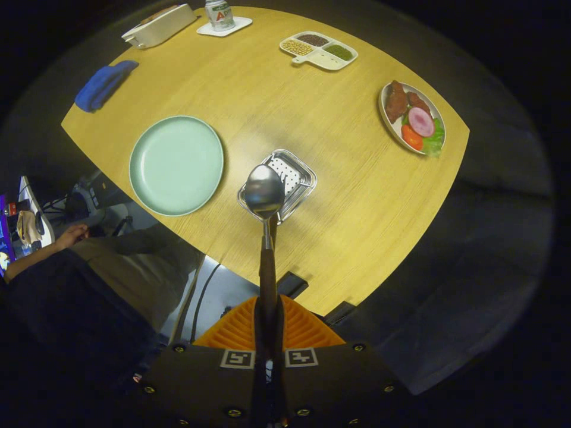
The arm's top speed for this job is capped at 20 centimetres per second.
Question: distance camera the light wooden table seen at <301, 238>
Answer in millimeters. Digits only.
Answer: 373

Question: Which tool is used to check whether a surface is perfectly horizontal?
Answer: A spirit level is used to check whether a surface is horizontal.

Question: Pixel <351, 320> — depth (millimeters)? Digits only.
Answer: 426

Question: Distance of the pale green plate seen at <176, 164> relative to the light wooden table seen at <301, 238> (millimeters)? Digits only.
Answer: 295

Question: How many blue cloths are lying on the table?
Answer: There is one blue cloth on the table.

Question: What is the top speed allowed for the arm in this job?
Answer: 20 centimetres per second

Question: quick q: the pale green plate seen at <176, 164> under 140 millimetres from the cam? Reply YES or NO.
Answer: NO

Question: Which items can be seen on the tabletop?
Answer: A green plate, a blue cloth, a can, a white container, a divided tray, a bowl of food, a small metal tray and a spoon held above it.

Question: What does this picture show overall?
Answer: A gripper holds a spoon over a wooden table set with dishes, food and a few other items, while a person sits off to the left.

